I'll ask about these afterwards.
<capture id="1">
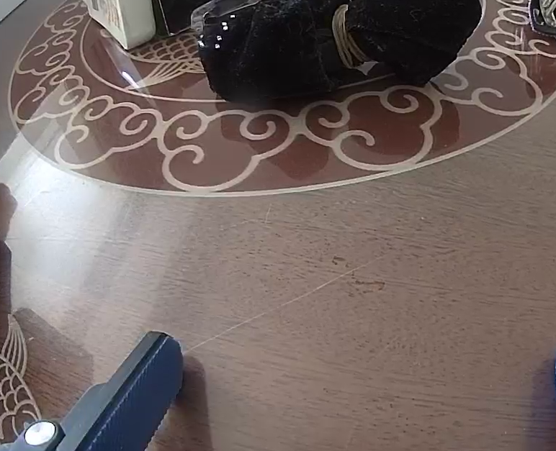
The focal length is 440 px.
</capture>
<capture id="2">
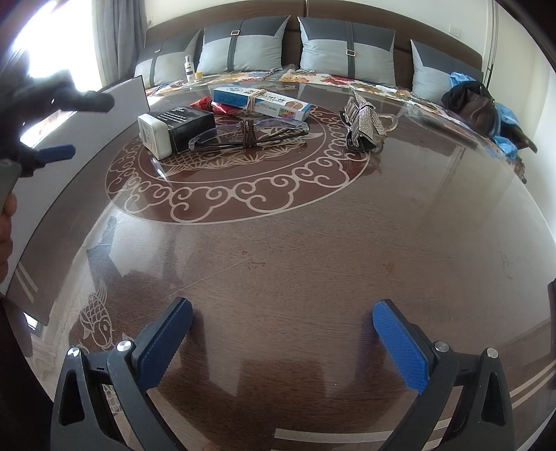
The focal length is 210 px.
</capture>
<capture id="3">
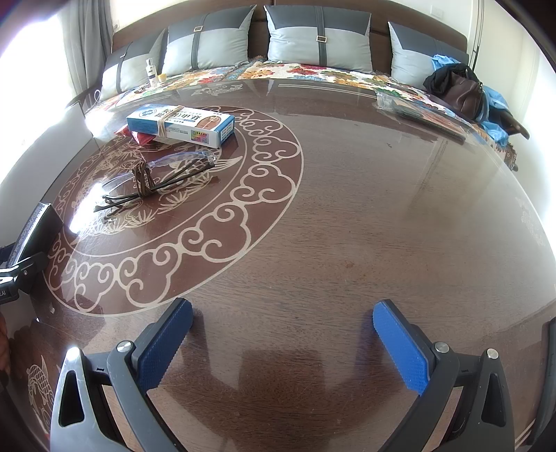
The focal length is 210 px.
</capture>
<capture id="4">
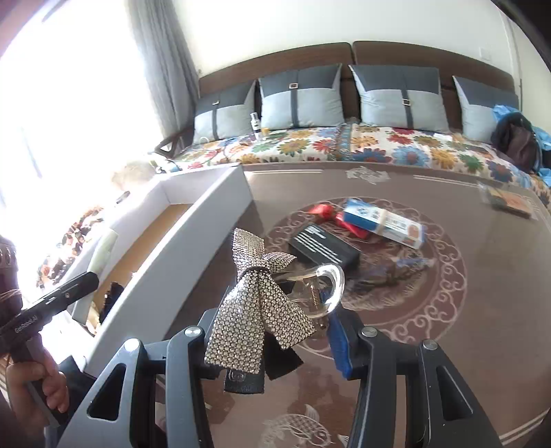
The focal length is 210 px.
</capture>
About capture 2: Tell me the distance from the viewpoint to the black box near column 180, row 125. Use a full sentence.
The camera is separated from the black box near column 180, row 125 by 197 mm.
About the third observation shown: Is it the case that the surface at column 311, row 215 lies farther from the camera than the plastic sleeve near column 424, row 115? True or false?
False.
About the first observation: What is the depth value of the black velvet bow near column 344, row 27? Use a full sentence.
The black velvet bow near column 344, row 27 lies at roughly 156 mm from the camera.
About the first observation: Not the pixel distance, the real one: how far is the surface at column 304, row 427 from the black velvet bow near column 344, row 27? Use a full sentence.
The black velvet bow near column 344, row 27 lies at a distance from the surface at column 304, row 427 of about 138 mm.
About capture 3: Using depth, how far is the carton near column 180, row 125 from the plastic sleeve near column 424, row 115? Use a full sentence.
The plastic sleeve near column 424, row 115 lies at a distance from the carton near column 180, row 125 of about 401 mm.
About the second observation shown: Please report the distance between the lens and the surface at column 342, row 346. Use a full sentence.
Looking through the camera, the surface at column 342, row 346 is about 102 mm away.
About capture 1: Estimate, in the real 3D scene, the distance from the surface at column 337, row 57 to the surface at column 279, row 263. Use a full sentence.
The 3D distance between the surface at column 337, row 57 and the surface at column 279, row 263 comes to 82 mm.
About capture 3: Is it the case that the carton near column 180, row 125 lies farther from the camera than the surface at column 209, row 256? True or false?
True.
